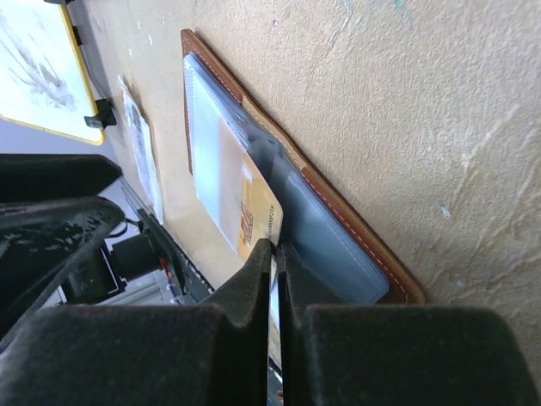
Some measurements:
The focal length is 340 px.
| sensor-to-point at (166, 255) distance | 46.4 centimetres |
| the point at (283, 209) to the point at (465, 357) depth separation | 10.3 centimetres |
| depth reading for the point at (273, 122) | 13.1 centimetres |
| the point at (501, 270) camera range | 7.4 centimetres |
